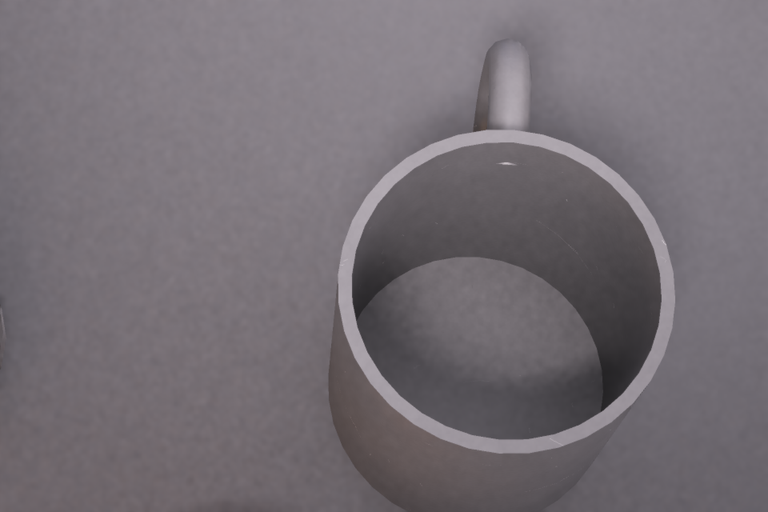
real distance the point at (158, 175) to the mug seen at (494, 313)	9.7 centimetres.
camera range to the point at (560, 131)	54.6 centimetres.
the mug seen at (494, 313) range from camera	52.5 centimetres.
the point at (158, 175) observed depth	53.6 centimetres.
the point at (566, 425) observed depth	51.6 centimetres.
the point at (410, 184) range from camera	45.6 centimetres.
